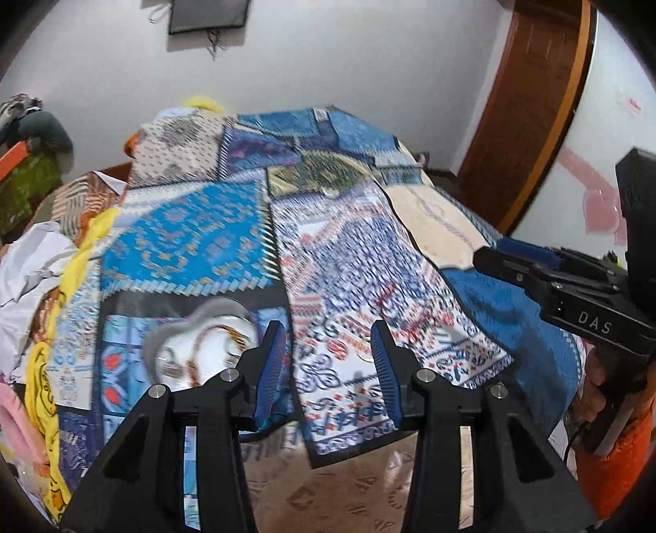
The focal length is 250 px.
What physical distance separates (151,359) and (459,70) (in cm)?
222.0

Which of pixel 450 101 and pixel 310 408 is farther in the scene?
pixel 450 101

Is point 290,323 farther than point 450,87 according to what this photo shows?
No

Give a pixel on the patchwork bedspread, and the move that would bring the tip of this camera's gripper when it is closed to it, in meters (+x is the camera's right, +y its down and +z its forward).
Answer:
[349,254], offset (0.020, -0.044, 0.112)

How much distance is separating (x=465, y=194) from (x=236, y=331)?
2287 mm

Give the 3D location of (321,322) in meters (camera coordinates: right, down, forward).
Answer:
(-0.006, 0.044, 0.191)

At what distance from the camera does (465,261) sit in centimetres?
29.0

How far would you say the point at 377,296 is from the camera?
21.4cm

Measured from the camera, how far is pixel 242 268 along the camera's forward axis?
261 mm

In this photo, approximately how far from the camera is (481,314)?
0.212 metres

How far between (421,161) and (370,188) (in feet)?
4.759

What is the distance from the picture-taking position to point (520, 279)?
0.118 metres

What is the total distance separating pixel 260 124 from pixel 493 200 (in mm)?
1781

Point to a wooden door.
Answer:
(529, 102)

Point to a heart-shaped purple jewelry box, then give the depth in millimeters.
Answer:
(197, 349), 171 millimeters

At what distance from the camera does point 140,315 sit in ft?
0.623

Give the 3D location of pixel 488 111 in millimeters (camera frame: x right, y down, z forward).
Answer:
(1321, -1265, 1489)

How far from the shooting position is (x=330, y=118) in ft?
2.382

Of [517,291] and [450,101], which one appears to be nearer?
[517,291]

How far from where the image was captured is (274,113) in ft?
2.363

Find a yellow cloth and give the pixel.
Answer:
(41, 369)
